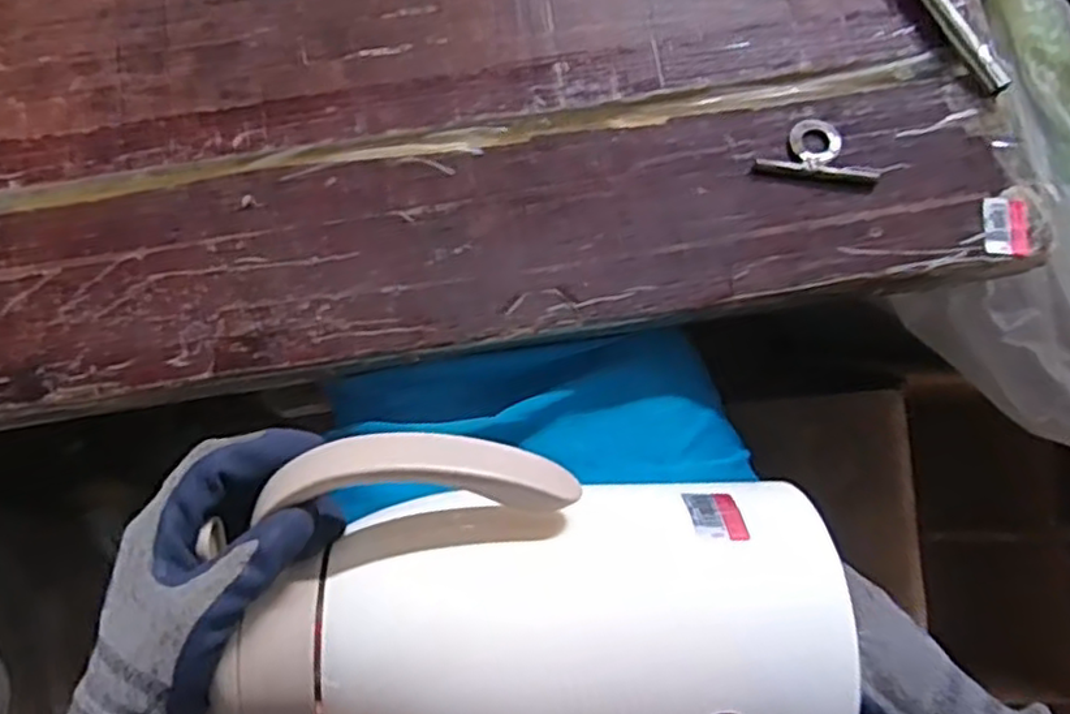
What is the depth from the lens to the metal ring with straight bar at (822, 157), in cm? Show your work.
Edges: (752, 162), (880, 176)
Physical span across the view ≈ 7.7 cm
Span in pixels = √((880 − 752)² + (176 − 162)²) = 129 px
Focal length ≈ 800 px
Depth = focal length × physical span ÷ span in pixels = 800 × 7.7 ÷ 129 = 47.8 cm
